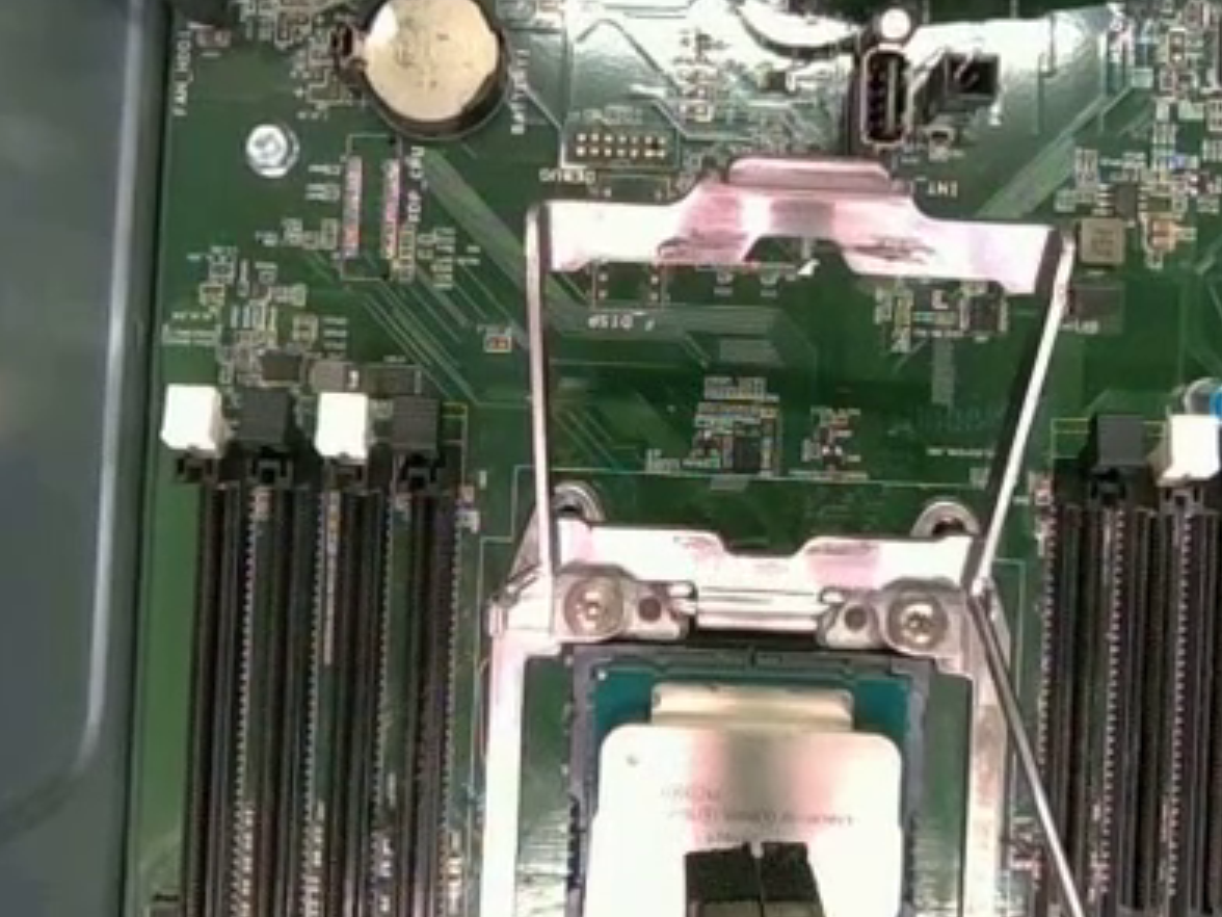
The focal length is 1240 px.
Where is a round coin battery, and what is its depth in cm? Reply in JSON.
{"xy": [431, 54], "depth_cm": 17.8}
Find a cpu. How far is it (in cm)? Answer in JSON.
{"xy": [734, 771], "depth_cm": 17.3}
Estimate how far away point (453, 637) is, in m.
0.180
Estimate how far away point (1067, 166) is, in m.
0.184
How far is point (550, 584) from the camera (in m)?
0.174
